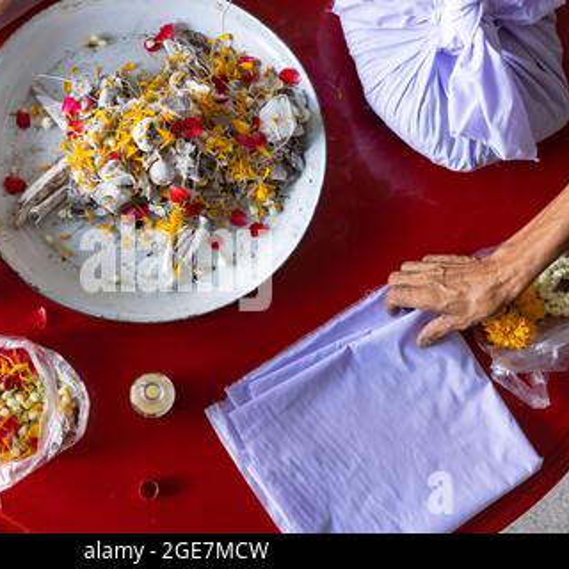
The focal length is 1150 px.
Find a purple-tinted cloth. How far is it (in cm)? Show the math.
Location: (374, 429)
Edge pixels: (210, 418), (534, 450)
Size in pixels = √((534 − 210)² + (450 − 418)²) = 326 px
True size ≈ 38.6 cm
Depth = focal length × true size ÷ size in pixels = 1150 × 38.6 ÷ 326 = 136.2 cm
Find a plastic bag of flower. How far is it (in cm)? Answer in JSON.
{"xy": [0, 408], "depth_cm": 132.8}
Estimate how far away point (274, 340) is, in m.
1.406
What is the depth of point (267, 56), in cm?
143.5
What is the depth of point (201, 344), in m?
1.402
